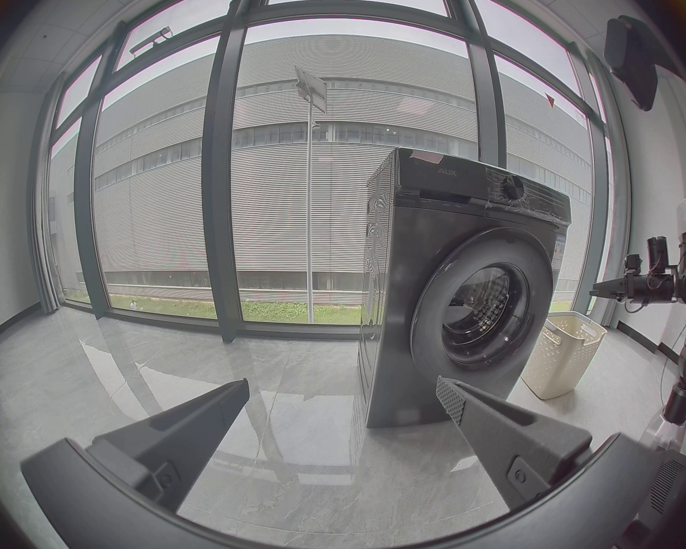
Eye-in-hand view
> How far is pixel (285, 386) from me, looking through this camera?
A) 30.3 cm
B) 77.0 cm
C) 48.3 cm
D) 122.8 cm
B) 77.0 cm
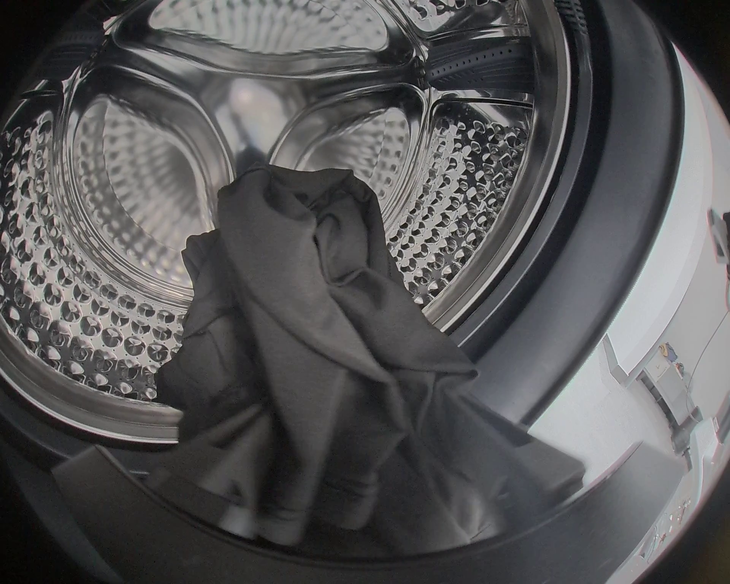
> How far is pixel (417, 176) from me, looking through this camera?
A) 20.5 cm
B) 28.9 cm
B) 28.9 cm
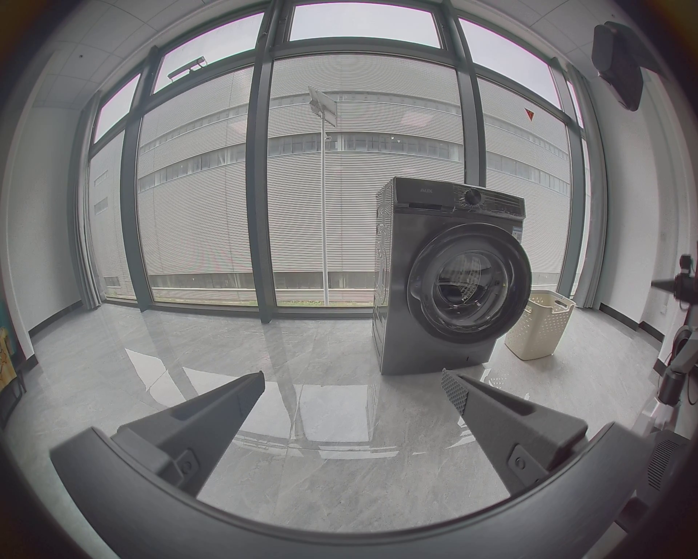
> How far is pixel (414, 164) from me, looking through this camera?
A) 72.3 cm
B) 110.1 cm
B) 110.1 cm
